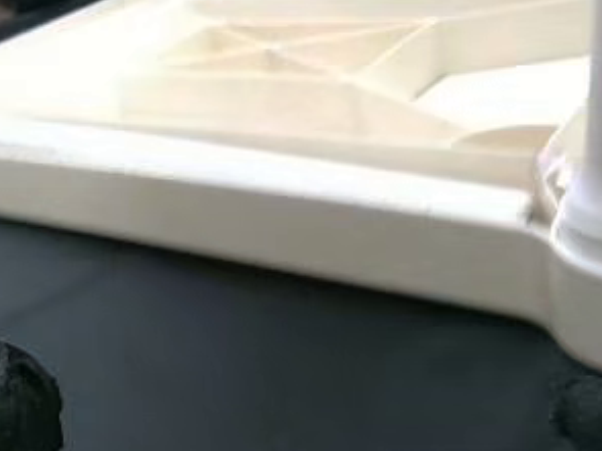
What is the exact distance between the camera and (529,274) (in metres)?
0.251

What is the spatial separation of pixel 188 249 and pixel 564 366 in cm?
16.1

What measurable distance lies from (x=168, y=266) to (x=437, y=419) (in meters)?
0.147

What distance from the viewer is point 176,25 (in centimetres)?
59.1

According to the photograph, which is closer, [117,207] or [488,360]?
[488,360]

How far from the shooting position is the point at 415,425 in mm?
226

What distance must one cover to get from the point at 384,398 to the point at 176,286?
4.42 inches

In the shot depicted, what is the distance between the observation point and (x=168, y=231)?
34.2 cm

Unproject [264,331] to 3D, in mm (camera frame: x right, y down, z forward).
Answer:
(-13, 36, 282)

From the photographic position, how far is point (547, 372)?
23.7 cm

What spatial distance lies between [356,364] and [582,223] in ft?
0.257

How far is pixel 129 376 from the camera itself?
27.2 cm

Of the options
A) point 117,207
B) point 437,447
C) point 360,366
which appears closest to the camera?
point 437,447

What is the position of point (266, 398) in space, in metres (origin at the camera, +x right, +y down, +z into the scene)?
(-0.011, 0.053, 0.249)

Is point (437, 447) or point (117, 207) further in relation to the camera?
point (117, 207)

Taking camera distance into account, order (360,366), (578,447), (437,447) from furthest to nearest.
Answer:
(360,366) > (437,447) > (578,447)

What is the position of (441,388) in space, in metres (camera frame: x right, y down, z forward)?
(0.040, 0.047, 0.239)

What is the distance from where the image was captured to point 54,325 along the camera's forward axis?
310 mm

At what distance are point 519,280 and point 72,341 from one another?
15.7 centimetres

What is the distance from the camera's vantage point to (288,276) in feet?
1.031

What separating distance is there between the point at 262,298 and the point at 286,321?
0.020m

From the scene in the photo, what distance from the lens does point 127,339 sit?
0.293 metres
